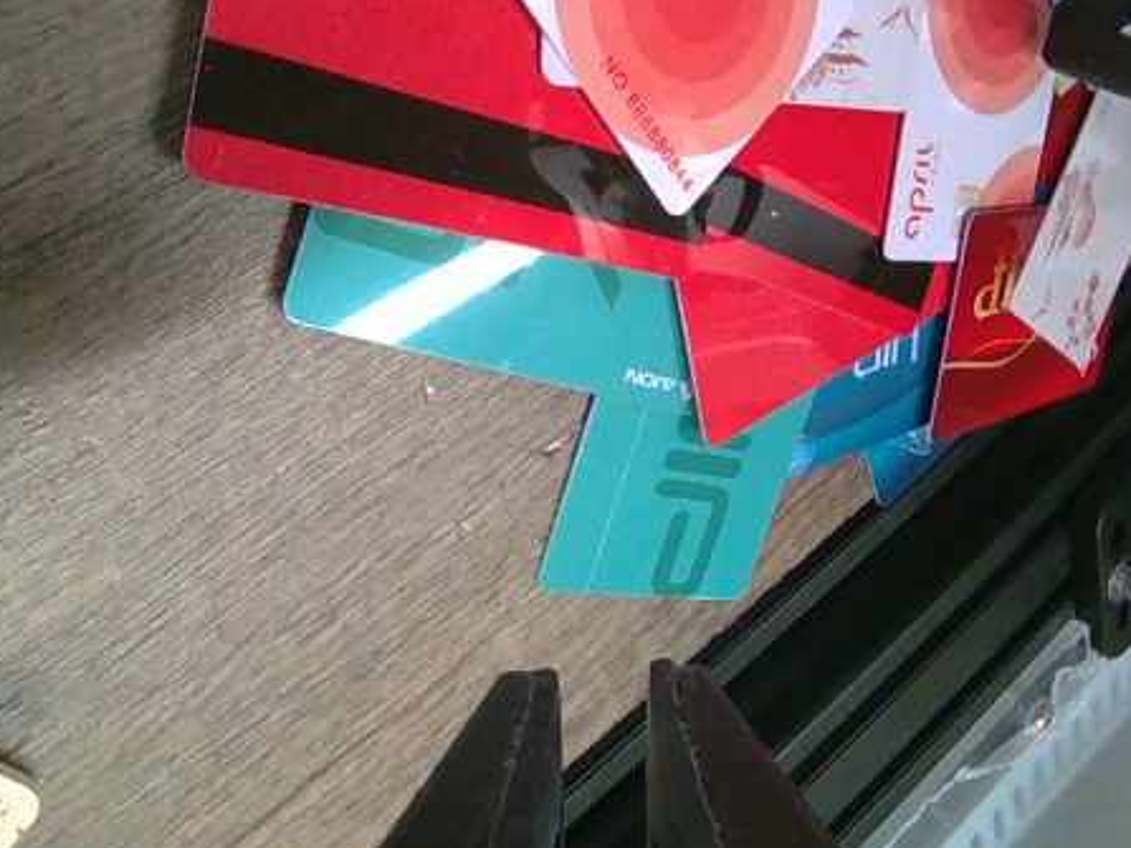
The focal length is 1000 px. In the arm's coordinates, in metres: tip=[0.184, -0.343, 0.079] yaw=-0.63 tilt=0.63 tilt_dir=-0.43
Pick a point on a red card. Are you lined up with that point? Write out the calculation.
Red card: at (1003, 370)
Spot straight below the gripper: (330, 475)
Error right in the image ≈ 0.168 m
Error up in the image ≈ -0.016 m (as if seen from straight overhead; perspective puts the point's pixel above the landing spot)
Image right, in the arm's axes = (cos(yaw), sin(yaw)) = (cos(-0.63), sin(-0.63)) = (0.808, -0.589)
Image up, in the arm's axes = (-sin(yaw), cos(yaw)) = (0.589, 0.808)
Move = error right * image right + error up * image up = 0.168 * (0.808, -0.589) + (-0.016) * (0.589, 0.808) = (0.126, -0.112) m
Target = tip + move = (0.184, -0.343) + (0.126, -0.112) = (0.310, -0.455) m
Length of the move = sqrt(0.126^2 + (-0.112)^2) = 0.169 m
Lined up (within 0.02 m)? 0.169 >= 0.02, so no
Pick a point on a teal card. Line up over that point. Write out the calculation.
Teal card: at (666, 515)
Spot straight below the gripper: (330, 475)
Error right in the image ≈ 0.065 m
Error up in the image ≈ -0.026 m
Image right, in the arm's axes = (cos(yaw), sin(yaw)) = (cos(-0.63), sin(-0.63)) = (0.808, -0.589)
Image up, in the arm's axes = (-sin(yaw), cos(yaw)) = (0.589, 0.808)
Move = error right * image right + error up * image up = 0.065 * (0.808, -0.589) + (-0.026) * (0.589, 0.808) = (0.037, -0.059) m
Target = tip + move = (0.184, -0.343) + (0.037, -0.059) = (0.221, -0.402) m
Length of the move = sqrt(0.037^2 + (-0.059)^2) = 0.070 m
Lined up already (within 0.02 m)? 0.070 >= 0.02, so no
